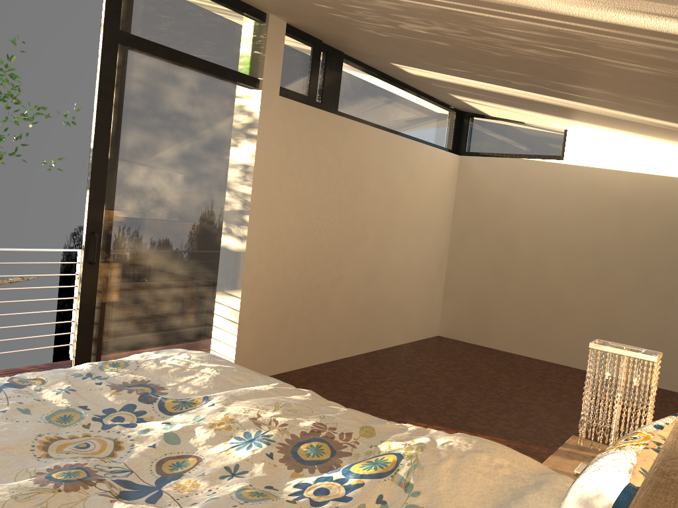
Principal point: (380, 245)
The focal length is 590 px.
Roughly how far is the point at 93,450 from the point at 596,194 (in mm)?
4993

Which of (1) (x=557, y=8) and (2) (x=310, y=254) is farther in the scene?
(2) (x=310, y=254)

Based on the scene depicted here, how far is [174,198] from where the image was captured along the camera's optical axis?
11.2 ft

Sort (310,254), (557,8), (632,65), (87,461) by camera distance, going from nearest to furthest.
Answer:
(87,461) → (557,8) → (632,65) → (310,254)

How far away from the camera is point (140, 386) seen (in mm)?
2015

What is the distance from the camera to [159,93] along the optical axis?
128 inches

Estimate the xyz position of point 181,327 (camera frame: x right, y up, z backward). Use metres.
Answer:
(-1.21, -0.50, -3.58)

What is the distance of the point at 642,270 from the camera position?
17.4ft

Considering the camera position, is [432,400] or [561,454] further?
[432,400]

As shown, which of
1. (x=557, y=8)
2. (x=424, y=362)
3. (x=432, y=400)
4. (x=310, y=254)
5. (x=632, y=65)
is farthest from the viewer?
(x=424, y=362)

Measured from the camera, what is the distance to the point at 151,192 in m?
3.29

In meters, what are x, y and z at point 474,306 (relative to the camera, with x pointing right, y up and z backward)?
(1.00, -0.65, -6.20)

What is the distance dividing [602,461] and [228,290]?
301 cm

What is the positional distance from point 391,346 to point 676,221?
281 centimetres

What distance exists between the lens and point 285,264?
4228mm

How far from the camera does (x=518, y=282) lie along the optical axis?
5.93 meters

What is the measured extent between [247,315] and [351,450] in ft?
8.29

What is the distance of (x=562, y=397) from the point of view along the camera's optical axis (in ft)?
15.0

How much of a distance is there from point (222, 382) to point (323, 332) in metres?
2.60

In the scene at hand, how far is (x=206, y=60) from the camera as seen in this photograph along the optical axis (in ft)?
11.4

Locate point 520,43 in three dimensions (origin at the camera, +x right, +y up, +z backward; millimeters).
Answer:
(722, 1032, -2996)

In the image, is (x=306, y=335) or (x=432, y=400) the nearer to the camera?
(x=432, y=400)

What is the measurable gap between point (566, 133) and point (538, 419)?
3015mm
